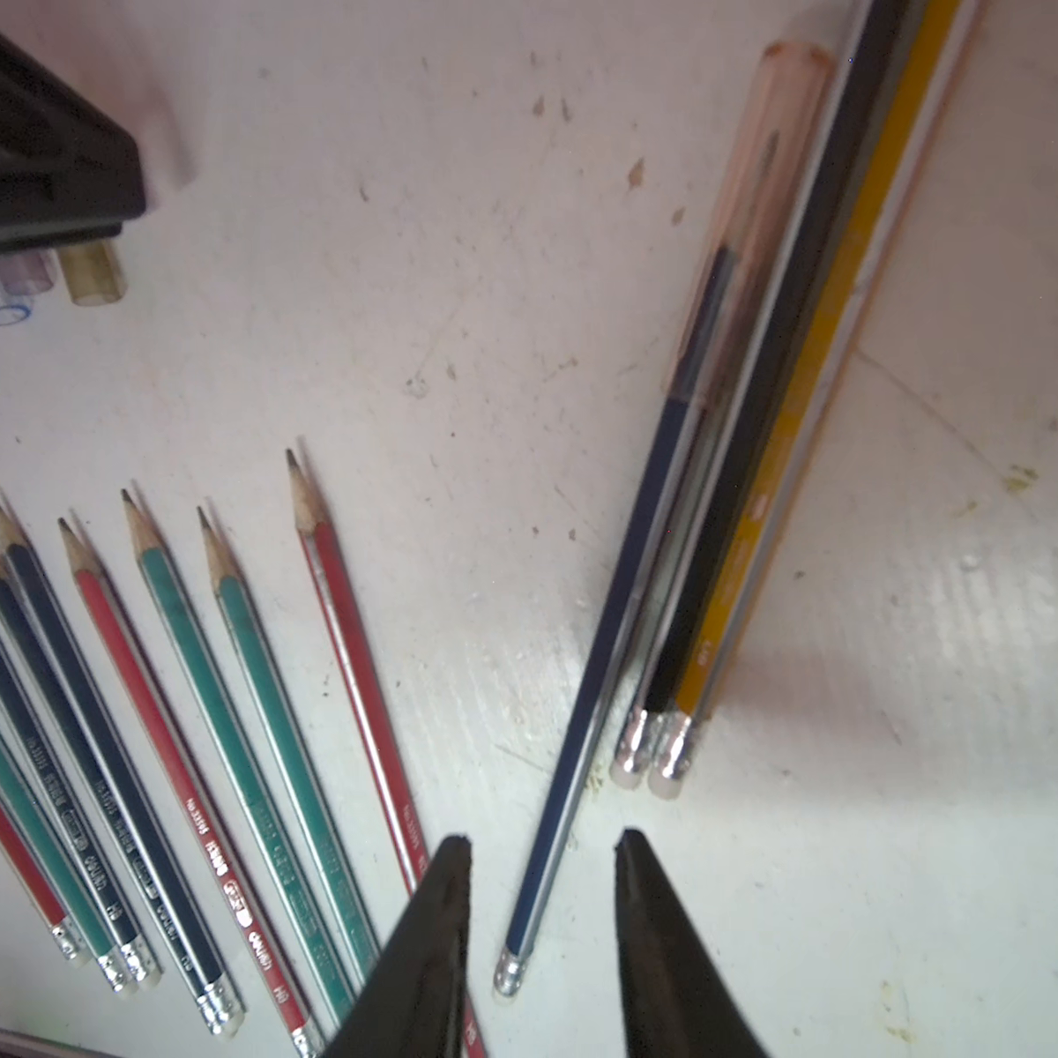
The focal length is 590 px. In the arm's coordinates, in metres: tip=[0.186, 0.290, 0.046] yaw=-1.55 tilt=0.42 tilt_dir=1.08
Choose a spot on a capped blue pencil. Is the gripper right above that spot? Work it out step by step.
Capped blue pencil: pixel (608, 643)
Where the gripper would land: (611, 743)
Gap right in the picture ≈ -0.002 m
Gap up in the picture ≈ 0.022 m
Picture right, in the arm's axes = (cos(yaw), sin(yaw)) = (cos(-1.55), sin(-1.55)) = (0.021, -1.000)
Picture up, in the arm's axes = (-sin(yaw), cos(yaw)) = (1.000, 0.021)
Move = gap right * picture right + gap up * picture up = -0.002 * (0.021, -1.000) + 0.022 * (1.000, 0.021) = (0.022, 0.002) m
Goal = tip + move = (0.186, 0.290) + (0.022, 0.002) = (0.208, 0.292) m
Distance to move = sqrt(0.022^2 + 0.002^2) = 0.022 m
Lined up (within 0.02 m)? 0.022 >= 0.02, so no
